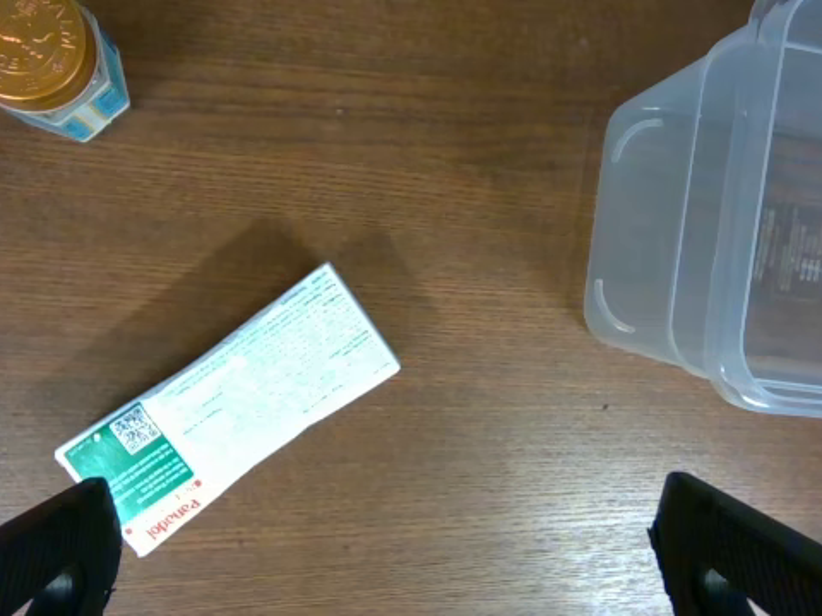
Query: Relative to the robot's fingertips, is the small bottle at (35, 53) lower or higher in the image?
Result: Higher.
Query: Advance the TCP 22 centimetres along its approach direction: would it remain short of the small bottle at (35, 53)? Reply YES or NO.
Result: NO.
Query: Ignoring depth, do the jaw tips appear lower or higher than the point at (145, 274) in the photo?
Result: Lower.
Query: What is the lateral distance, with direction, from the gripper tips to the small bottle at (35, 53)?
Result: Left 10.6 centimetres.
